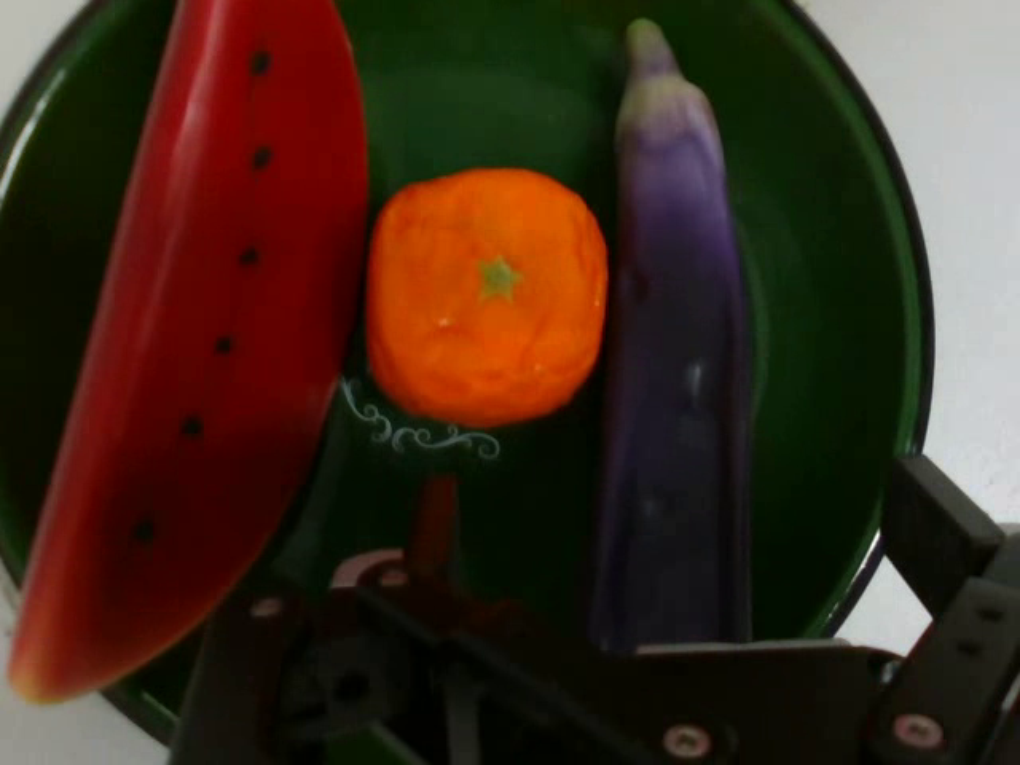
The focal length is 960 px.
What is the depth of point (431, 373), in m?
0.200
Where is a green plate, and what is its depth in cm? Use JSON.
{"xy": [472, 80], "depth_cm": 24.7}
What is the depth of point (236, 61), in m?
0.179
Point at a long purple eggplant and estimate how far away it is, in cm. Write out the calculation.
Position in the image: (674, 509)
Opposite edges: (609, 336), (748, 336)
Apparent size = 748 − 609 = 139 px
True size ≈ 3.0 cm
Distance = focal length × true size / apparent size = 960 × 3.0 / 139 = 20.7 cm
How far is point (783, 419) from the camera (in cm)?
24.4
